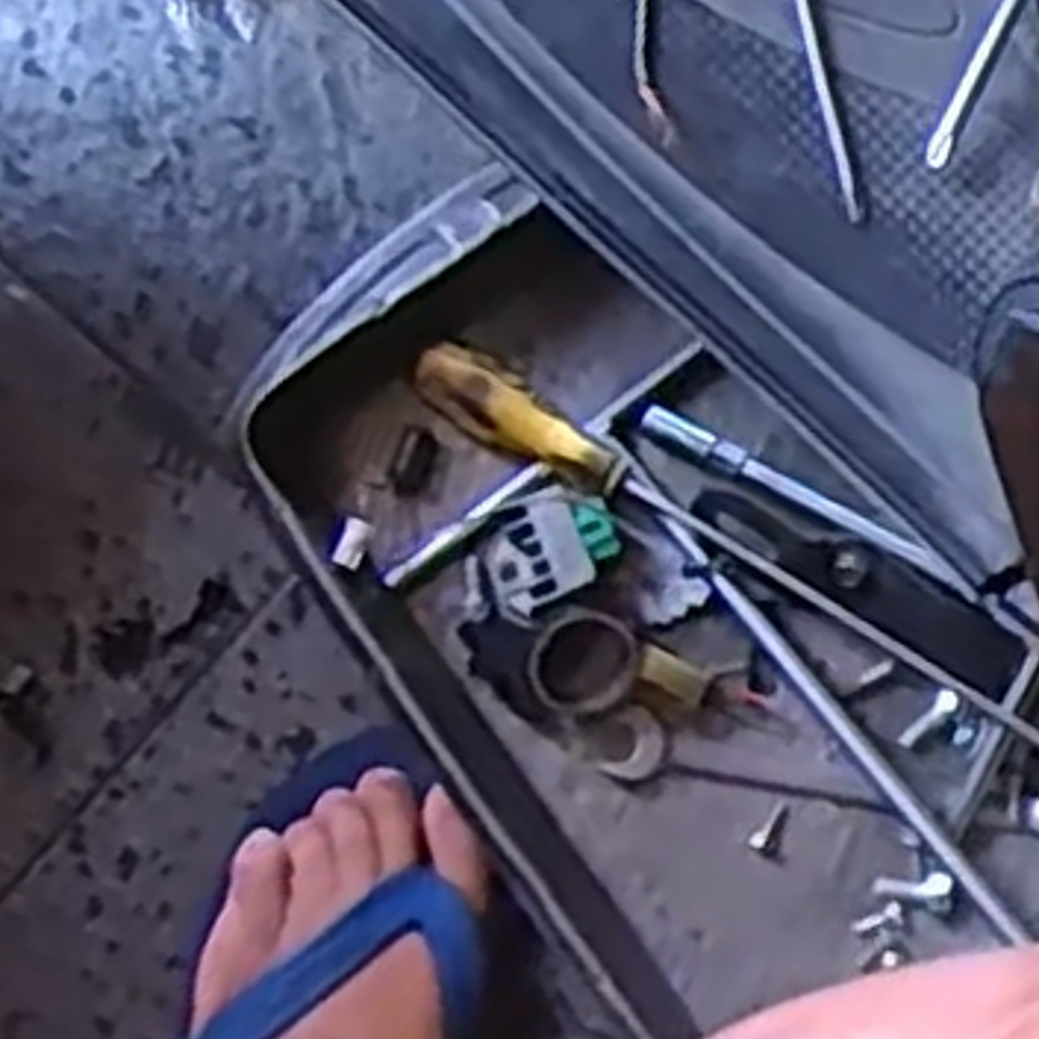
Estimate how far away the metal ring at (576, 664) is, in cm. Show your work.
Opposite edges: (525, 664), (640, 664)
Physical size ≈ 4.3 cm
Size in pixels = 640 - 525 = 115 px
Focal length ≈ 1830 px
Distance from the camera = focal length * physical size / size in pixels = 1830 * 4.3 / 115 = 68.4 cm
